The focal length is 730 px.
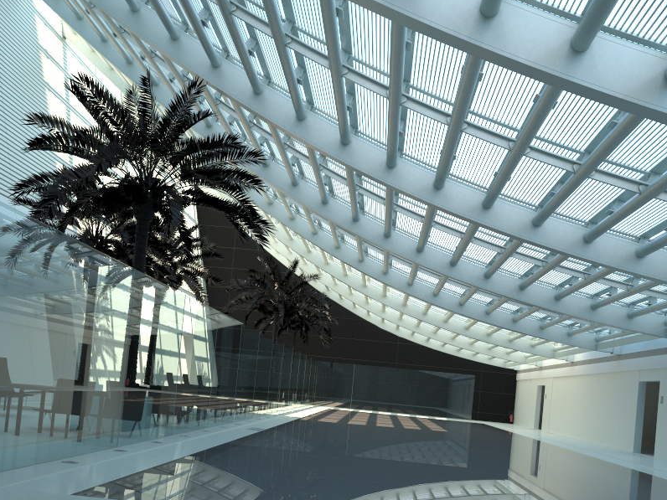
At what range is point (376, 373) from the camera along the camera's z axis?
42.3 metres

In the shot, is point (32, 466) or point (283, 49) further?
point (283, 49)

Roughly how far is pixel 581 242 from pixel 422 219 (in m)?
4.30

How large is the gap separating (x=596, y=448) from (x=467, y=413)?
62.0 feet

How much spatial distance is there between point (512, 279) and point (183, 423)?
9.74 metres

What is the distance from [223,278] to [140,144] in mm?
31218

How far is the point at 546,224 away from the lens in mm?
13498

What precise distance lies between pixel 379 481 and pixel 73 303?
4553 millimetres

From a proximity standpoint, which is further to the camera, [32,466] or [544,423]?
[544,423]

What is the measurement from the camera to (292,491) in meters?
7.97

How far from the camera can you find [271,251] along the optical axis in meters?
44.9

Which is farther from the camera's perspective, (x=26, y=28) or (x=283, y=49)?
(x=26, y=28)

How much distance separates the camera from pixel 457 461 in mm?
13952

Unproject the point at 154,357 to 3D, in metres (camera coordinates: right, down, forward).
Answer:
(-2.97, 1.77, 12.00)

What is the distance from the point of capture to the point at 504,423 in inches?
1662

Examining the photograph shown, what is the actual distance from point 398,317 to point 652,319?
63.4ft

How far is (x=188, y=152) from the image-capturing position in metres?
13.2

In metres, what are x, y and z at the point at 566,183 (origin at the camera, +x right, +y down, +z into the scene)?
(3.46, -0.96, 11.17)

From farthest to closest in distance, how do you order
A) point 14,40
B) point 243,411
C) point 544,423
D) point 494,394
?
point 494,394 > point 544,423 > point 14,40 > point 243,411

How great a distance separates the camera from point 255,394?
22042mm

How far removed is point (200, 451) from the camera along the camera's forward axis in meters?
11.3

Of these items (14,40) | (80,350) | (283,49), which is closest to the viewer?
(80,350)

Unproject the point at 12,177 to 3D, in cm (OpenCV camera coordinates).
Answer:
(-932, -206, 2177)
